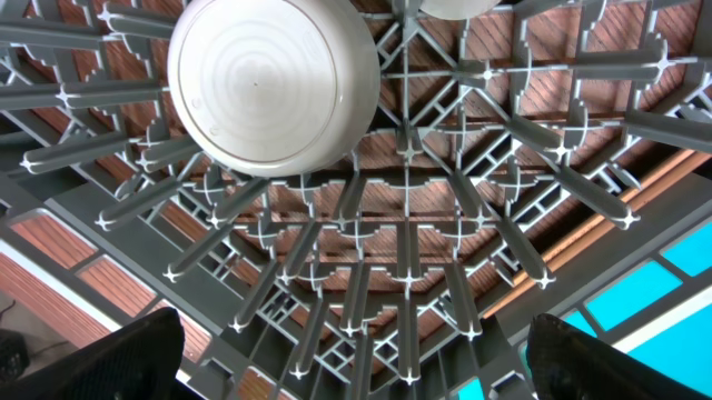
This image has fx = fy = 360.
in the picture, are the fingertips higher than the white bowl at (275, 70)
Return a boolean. false
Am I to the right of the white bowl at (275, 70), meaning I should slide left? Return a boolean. true
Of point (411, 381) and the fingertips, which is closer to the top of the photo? the fingertips
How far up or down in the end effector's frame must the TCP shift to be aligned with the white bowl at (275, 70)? up 0.052 meters
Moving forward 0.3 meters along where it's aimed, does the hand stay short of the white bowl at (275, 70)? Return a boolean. false
